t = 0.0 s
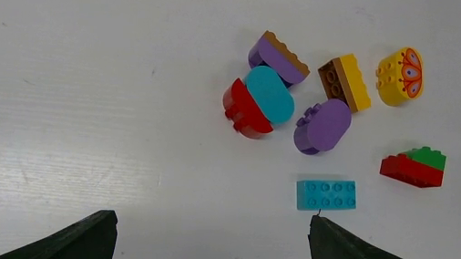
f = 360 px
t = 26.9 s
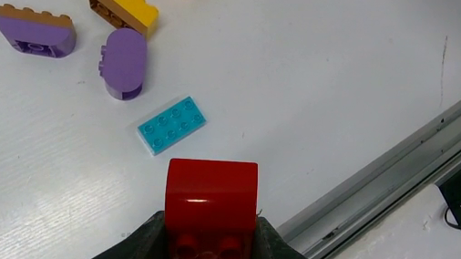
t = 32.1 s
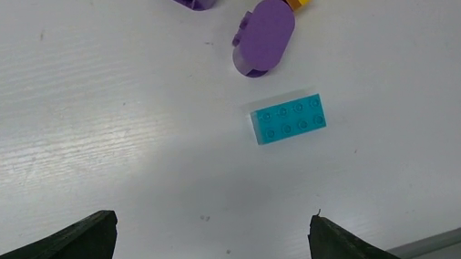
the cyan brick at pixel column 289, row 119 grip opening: 1.2 inches
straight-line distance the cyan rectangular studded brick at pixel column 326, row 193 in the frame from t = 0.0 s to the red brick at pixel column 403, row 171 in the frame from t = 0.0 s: 3.8 inches
